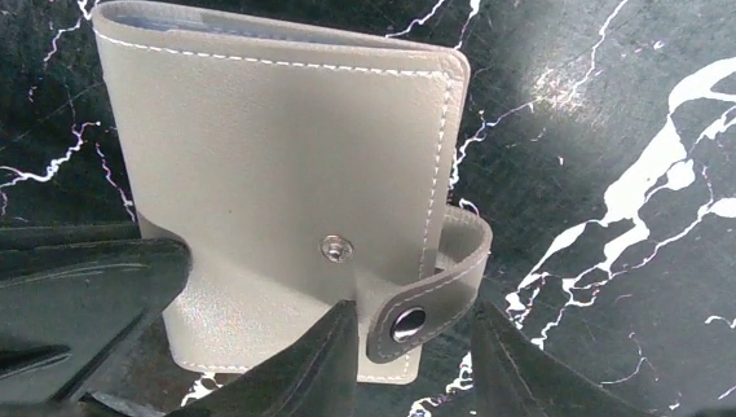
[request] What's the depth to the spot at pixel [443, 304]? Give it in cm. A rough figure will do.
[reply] ~14 centimetres
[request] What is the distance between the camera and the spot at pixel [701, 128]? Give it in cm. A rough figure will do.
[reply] ~13 centimetres
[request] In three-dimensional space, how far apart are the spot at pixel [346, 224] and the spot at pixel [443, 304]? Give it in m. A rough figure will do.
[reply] ~0.03 metres
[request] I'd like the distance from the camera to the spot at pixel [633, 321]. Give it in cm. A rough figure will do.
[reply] ~17 centimetres
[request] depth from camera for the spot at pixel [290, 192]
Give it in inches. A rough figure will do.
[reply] ~5 inches
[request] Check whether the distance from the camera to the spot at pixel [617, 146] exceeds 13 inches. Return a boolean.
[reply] false
